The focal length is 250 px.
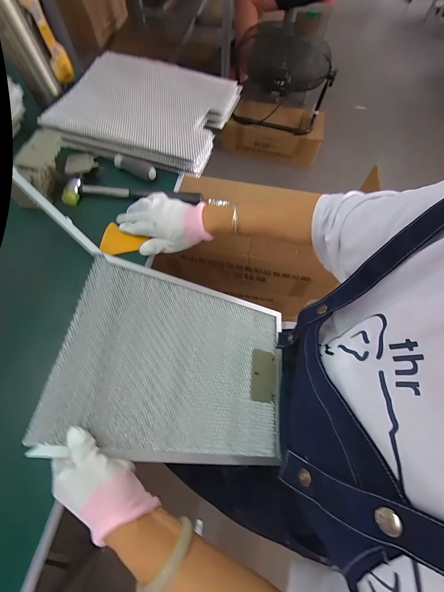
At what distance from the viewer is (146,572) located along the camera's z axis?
22.3 cm

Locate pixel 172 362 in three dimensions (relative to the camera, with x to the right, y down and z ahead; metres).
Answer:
(-0.075, 0.102, 0.380)

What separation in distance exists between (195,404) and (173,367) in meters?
0.064

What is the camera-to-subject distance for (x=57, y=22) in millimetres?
1396

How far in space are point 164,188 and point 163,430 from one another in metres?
0.422

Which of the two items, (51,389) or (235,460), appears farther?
(235,460)

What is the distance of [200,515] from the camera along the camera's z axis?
46.2 cm

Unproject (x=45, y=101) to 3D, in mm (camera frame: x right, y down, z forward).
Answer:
(-388, -428, 547)

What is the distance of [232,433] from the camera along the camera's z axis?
373 millimetres

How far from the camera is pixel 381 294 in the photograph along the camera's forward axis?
255mm

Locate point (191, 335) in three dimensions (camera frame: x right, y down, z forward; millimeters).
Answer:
(-50, 64, 407)

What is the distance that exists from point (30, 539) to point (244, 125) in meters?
1.795

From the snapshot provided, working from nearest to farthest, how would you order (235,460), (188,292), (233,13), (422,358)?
(422,358) → (235,460) → (188,292) → (233,13)

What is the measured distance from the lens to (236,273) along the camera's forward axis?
2.370ft

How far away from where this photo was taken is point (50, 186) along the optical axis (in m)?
0.450

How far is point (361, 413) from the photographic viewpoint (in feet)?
0.666

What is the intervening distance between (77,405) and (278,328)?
349 mm

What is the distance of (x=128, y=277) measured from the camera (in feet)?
1.277

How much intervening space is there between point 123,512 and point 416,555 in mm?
231

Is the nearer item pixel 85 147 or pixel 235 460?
pixel 235 460

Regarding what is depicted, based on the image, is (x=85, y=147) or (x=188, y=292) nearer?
(x=188, y=292)

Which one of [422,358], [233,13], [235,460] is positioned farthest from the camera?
[233,13]

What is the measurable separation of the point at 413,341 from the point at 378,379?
0.041 meters
